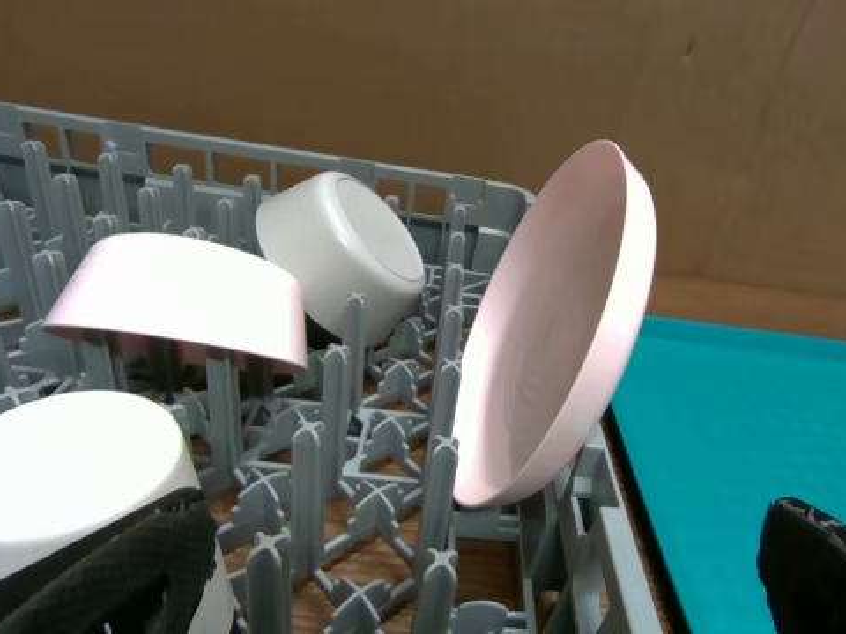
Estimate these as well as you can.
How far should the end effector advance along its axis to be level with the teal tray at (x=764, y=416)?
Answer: 28.7 cm.
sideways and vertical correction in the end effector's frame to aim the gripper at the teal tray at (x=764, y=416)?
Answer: 20.8 cm right; 18.6 cm down.
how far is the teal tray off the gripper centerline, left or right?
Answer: 20.8 cm right.
